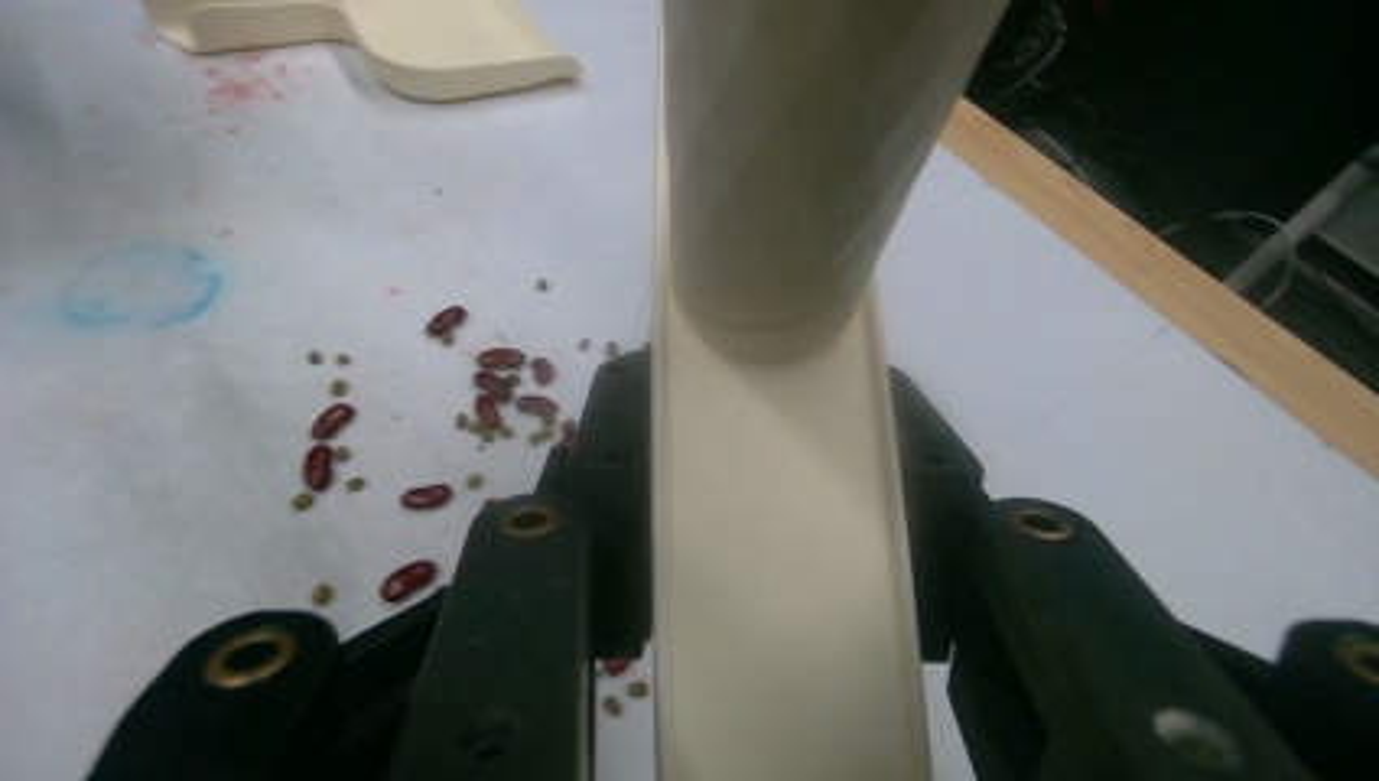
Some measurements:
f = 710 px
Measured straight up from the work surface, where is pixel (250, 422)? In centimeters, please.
0.0 cm
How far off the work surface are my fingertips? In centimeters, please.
11.9 cm
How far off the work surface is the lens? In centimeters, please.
20.9 cm
